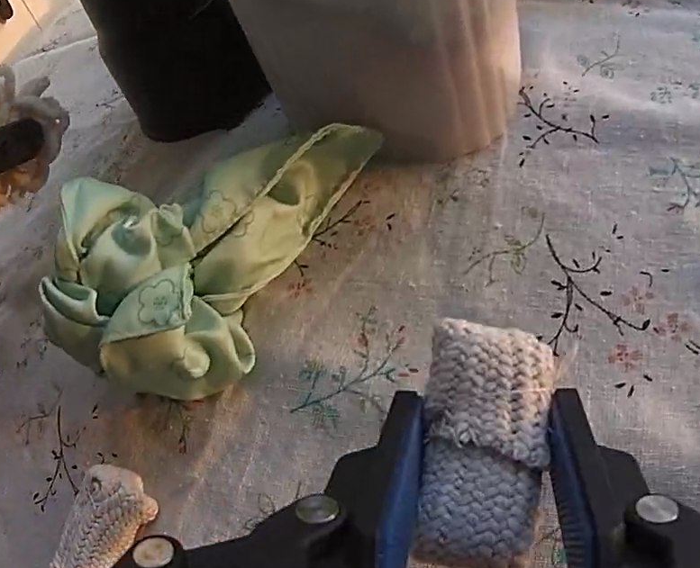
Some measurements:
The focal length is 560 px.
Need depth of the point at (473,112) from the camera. 7.8 in
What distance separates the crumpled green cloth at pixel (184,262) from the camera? 6.9 in
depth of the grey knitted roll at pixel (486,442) 4.1 in
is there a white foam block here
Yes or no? no
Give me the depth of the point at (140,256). 6.4 in
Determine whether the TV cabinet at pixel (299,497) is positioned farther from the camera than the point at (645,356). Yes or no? I can't answer that: there isn't a TV cabinet in the photo.
